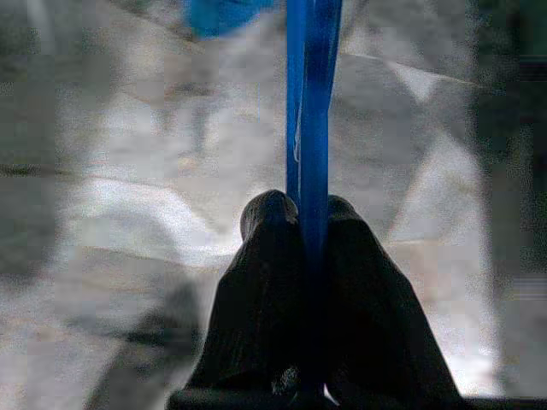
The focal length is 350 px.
The point at (147, 265) appears at a camera distance of 67.7 cm.
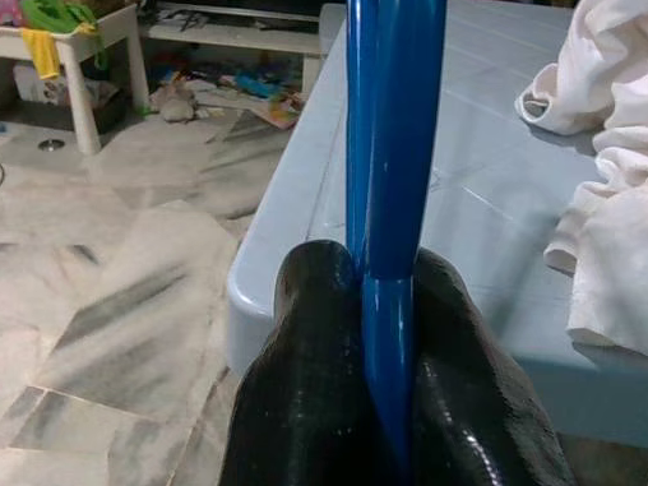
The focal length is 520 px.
The point at (480, 120) appears at a camera distance of 38.5 cm.
